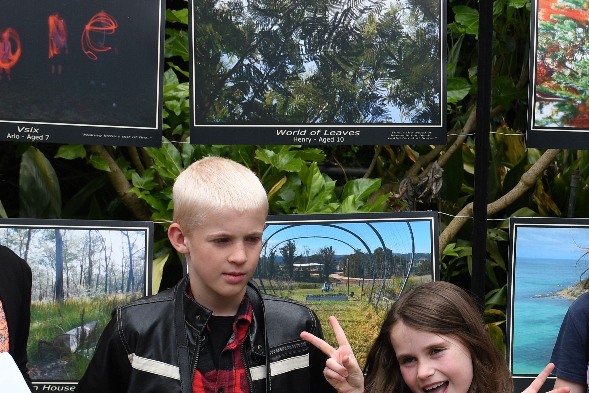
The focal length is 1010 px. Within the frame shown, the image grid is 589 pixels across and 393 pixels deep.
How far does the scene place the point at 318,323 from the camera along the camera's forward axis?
8.20 feet

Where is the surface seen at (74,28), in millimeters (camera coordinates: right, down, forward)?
(-622, -478, 3127)

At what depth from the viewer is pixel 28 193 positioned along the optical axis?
3.91m

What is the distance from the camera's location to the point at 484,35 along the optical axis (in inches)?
114

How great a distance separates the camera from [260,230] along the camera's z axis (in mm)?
2095

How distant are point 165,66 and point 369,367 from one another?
5.95 ft

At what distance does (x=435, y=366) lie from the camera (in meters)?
2.08

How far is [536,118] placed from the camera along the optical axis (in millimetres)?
3033

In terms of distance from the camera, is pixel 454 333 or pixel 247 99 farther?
pixel 247 99

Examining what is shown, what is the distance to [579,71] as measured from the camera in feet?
9.97

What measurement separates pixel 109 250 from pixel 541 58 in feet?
4.65

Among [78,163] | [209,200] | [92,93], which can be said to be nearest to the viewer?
[209,200]

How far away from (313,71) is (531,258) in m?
0.88

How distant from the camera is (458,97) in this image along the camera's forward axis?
3.84m

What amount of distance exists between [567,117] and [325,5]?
82 cm

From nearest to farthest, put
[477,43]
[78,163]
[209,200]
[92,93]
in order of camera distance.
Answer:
[209,200]
[92,93]
[477,43]
[78,163]

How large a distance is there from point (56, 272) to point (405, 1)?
1327 mm

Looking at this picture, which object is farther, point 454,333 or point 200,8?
point 200,8

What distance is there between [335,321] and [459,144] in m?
2.12

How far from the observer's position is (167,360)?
2.12 metres

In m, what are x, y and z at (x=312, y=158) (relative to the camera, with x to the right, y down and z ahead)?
(0.07, -0.14, 3.79)

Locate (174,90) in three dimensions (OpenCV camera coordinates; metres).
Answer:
(-0.42, -0.37, 3.78)

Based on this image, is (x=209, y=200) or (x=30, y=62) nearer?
(x=209, y=200)
